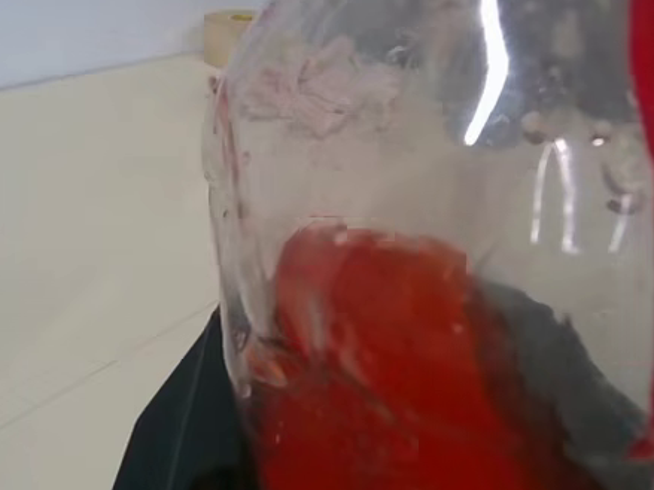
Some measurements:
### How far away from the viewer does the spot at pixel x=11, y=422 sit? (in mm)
228 mm

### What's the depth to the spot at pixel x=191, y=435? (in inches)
2.6 in

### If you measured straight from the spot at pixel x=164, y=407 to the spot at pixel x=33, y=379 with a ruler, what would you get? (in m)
0.212 m

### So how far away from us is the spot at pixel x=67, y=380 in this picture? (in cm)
24.8 cm

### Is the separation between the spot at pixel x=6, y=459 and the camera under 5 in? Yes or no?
no

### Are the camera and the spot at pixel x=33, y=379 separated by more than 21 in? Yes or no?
no

